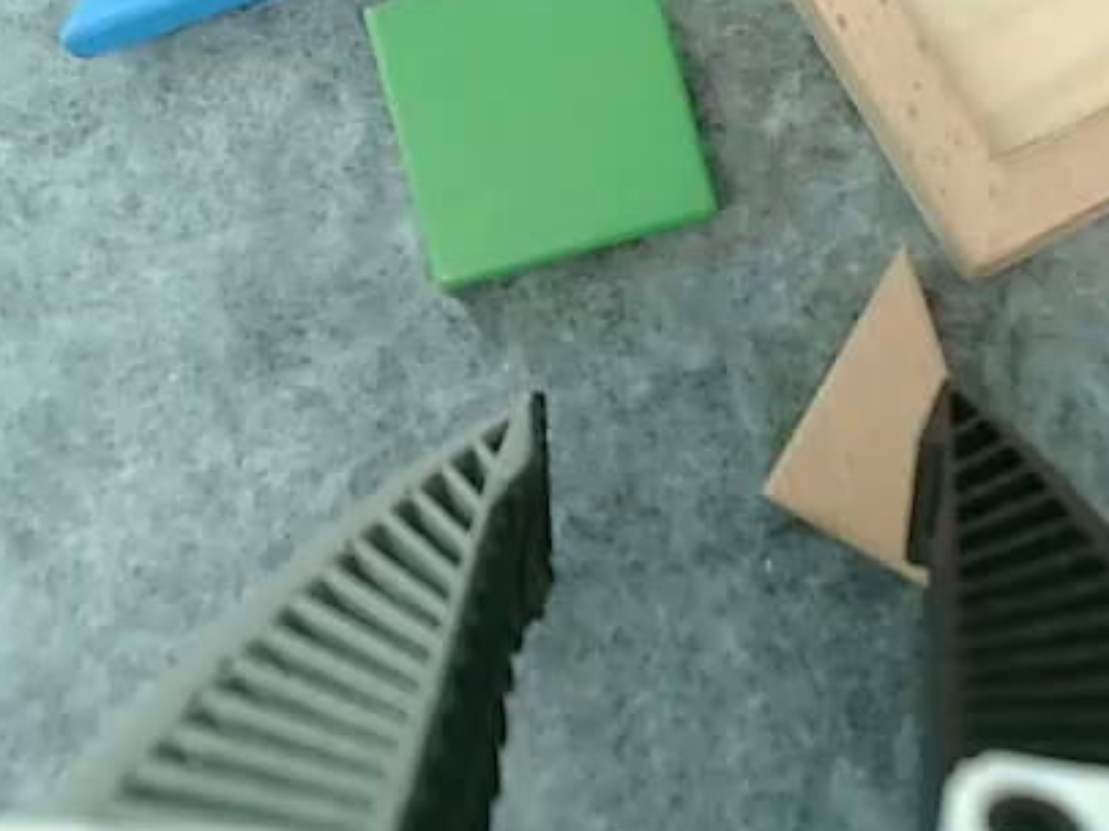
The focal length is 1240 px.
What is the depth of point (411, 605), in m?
0.097
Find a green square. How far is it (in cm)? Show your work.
Location: (534, 83)
Opposite edges: (402, 148), (679, 73)
Span in the image = √((679 − 402)² + (148 − 73)²) = 287 px
Real span ≈ 3.0 cm
Depth = focal length × real span ÷ span in the image = 1240 × 3.0 ÷ 287 = 13.0 cm
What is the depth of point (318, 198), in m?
0.147
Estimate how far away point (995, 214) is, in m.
0.134
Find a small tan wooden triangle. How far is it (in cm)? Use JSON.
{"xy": [842, 474], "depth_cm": 12.9}
